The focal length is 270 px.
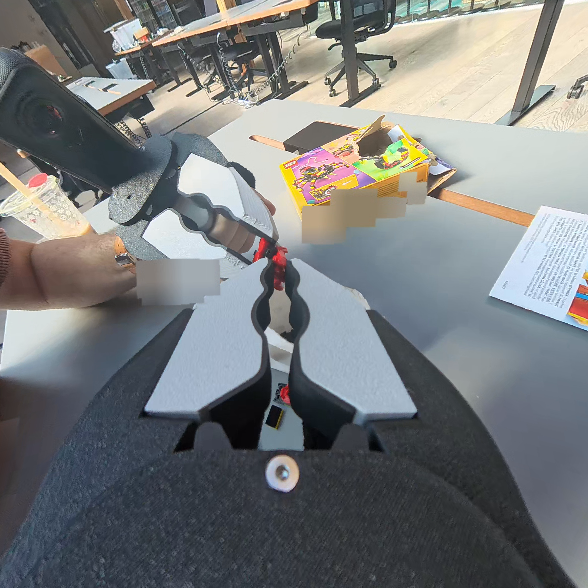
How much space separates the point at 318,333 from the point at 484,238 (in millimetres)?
286

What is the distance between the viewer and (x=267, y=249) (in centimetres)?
14.6

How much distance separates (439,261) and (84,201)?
3.519m

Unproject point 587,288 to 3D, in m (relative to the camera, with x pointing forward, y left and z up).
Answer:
(0.230, -0.233, 0.006)

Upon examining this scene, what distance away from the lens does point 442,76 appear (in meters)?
2.163

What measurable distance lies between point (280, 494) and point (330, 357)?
0.120ft

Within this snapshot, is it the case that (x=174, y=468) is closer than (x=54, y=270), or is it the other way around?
(x=174, y=468)

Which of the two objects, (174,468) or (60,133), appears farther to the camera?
(60,133)

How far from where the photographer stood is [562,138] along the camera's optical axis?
0.346 meters

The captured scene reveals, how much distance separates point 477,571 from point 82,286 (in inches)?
16.36

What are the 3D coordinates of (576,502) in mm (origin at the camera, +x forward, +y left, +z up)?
(168, -160, -117)

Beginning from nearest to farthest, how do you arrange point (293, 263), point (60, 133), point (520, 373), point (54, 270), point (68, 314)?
point (293, 263), point (60, 133), point (520, 373), point (54, 270), point (68, 314)

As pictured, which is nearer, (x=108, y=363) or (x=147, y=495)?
(x=147, y=495)

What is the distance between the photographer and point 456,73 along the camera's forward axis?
2120mm

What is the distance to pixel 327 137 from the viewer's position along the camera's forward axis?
0.520 meters

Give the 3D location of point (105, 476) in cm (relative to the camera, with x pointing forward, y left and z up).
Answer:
(5.2, 3.6, -3.4)

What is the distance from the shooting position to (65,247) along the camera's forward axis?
32.3 cm

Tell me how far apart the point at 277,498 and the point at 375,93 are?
9.732ft

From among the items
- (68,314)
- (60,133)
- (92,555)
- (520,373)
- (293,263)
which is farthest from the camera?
(68,314)

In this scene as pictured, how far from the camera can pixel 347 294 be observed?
4.08 inches

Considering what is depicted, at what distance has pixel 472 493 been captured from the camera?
5.4 centimetres

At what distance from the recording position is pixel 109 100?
1.389 metres

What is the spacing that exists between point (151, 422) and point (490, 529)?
0.065 meters
